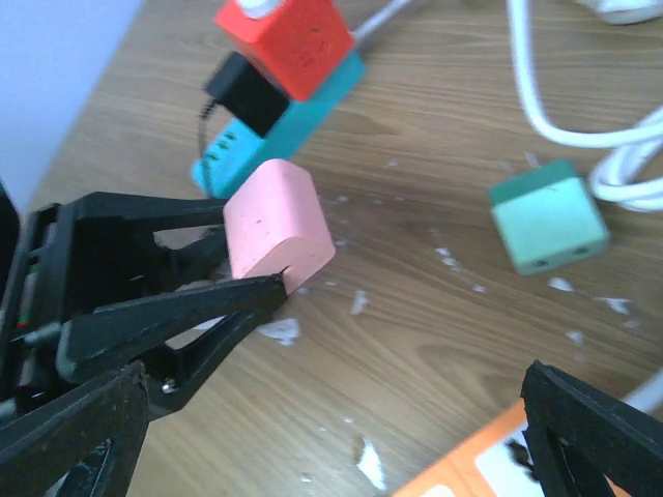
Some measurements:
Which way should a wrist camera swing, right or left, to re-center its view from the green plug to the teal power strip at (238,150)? left
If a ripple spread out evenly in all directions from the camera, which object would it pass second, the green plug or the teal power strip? the teal power strip
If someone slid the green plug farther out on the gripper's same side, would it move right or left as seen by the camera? right
